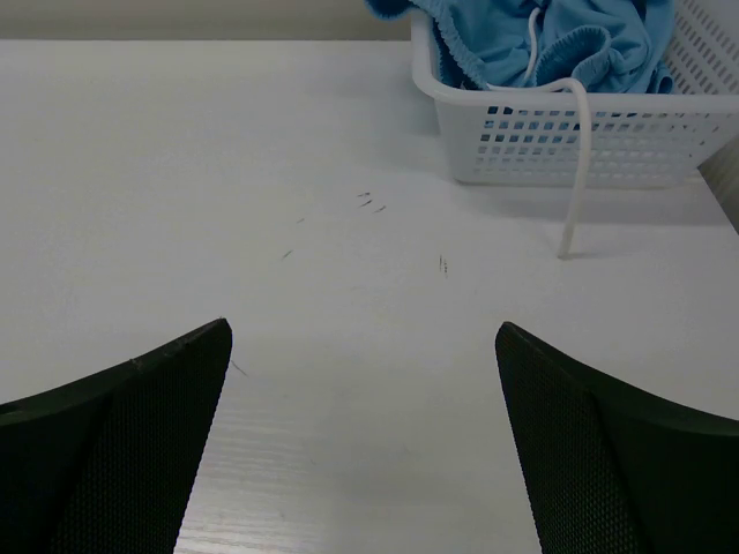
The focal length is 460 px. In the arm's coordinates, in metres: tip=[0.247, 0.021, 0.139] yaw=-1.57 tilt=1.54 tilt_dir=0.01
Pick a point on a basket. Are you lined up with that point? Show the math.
Basket: pixel (514, 137)
Going straight down, the gripper lands at: (379, 454)
Offset right in the picture ≈ 0.098 m
Offset up in the picture ≈ 0.206 m
Picture right, in the arm's axes = (cos(yaw), sin(yaw)) = (cos(-1.57), sin(-1.57)) = (0.001, -1.000)
Picture up, in the arm's axes = (-sin(yaw), cos(yaw)) = (1.000, 0.001)
Move = offset right · picture right + offset up · picture up = 0.098 · (0.001, -1.000) + 0.206 · (1.000, 0.001) = (0.206, -0.098) m
Target = tip + move = (0.247, 0.021) + (0.206, -0.098) = (0.453, -0.077) m
Length of the move = √(0.206² + (-0.098)²) = 0.228 m
Lined up (within 0.02 m)? 0.228 ≥ 0.02, so no
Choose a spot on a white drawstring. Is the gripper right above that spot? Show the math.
White drawstring: pixel (573, 85)
Going straight down, the gripper lands at: (379, 454)
Offset right in the picture ≈ 0.129 m
Offset up in the picture ≈ 0.202 m
Picture right, in the arm's axes = (cos(yaw), sin(yaw)) = (cos(-1.57), sin(-1.57)) = (0.001, -1.000)
Picture up, in the arm's axes = (-sin(yaw), cos(yaw)) = (1.000, 0.001)
Move = offset right · picture right + offset up · picture up = 0.129 · (0.001, -1.000) + 0.202 · (1.000, 0.001) = (0.202, -0.129) m
Target = tip + move = (0.247, 0.021) + (0.202, -0.129) = (0.449, -0.108) m
Length of the move = √(0.202² + (-0.129)²) = 0.240 m
Lined up (within 0.02 m)? 0.240 ≥ 0.02, so no
